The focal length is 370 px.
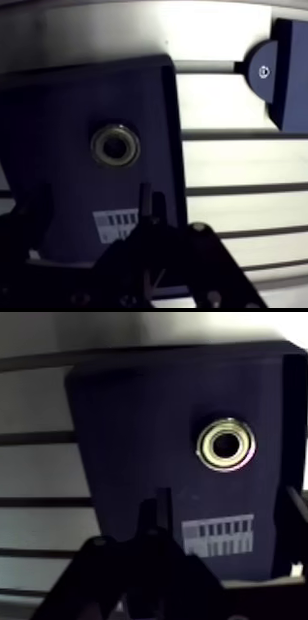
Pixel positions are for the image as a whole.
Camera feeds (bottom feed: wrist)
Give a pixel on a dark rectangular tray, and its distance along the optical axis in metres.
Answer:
(128, 422), 0.216 metres

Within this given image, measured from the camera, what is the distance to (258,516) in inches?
9.88

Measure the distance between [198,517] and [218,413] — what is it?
0.076m

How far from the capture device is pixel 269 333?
7.68 inches

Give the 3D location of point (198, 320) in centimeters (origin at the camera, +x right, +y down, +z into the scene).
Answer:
(2.5, -8.0, 19.3)

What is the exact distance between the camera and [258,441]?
221 mm

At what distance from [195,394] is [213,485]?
0.207ft

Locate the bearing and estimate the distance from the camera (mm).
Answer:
(226, 445), 219 mm

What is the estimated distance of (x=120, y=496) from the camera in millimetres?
241

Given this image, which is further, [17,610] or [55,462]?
[17,610]

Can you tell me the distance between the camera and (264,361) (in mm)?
198

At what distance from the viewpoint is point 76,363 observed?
0.681ft

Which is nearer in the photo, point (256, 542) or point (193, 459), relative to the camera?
point (193, 459)

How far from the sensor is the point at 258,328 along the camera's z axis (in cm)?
19.4

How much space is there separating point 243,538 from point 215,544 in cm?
2.1

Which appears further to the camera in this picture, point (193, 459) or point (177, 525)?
point (177, 525)

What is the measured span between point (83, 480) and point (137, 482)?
3.7 centimetres

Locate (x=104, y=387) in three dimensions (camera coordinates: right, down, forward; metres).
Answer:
(-0.028, -0.044, 0.205)

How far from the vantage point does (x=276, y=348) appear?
0.612 feet
